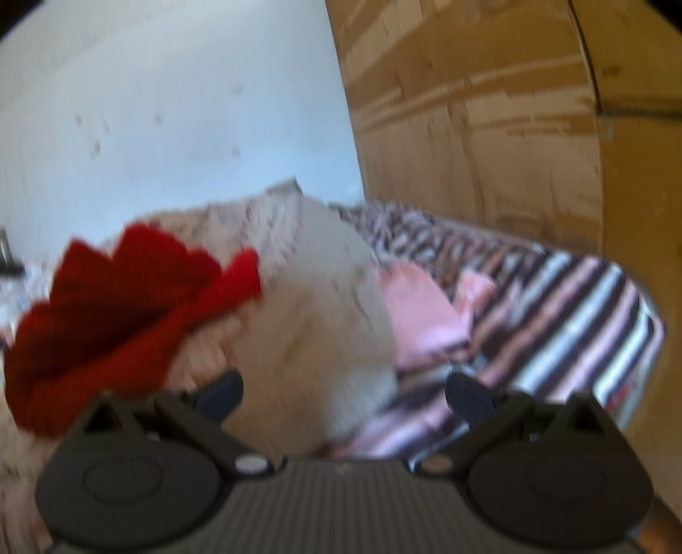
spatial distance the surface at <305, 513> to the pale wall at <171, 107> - 181.9 cm.
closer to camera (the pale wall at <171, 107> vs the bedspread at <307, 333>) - The bedspread.
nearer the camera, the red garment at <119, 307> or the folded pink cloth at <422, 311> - The red garment.
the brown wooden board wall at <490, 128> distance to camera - 60.5 cm.
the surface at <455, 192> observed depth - 84.6 cm.
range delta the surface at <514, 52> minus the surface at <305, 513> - 38.7 cm.
